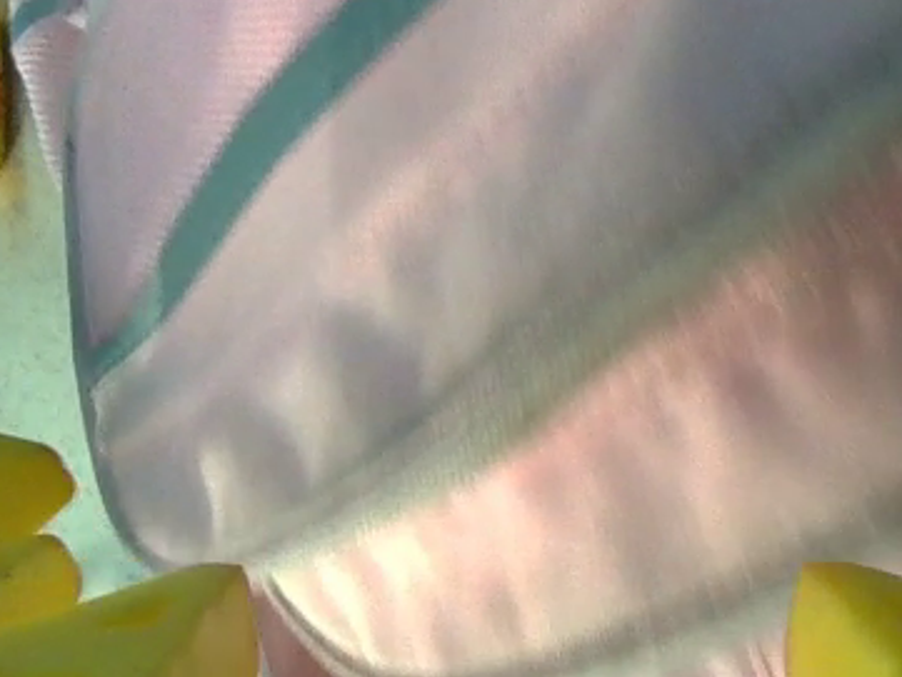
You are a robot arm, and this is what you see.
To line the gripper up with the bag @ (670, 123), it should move 18 mm to the right and 34 mm up.
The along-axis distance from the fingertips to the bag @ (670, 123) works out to 45 mm.
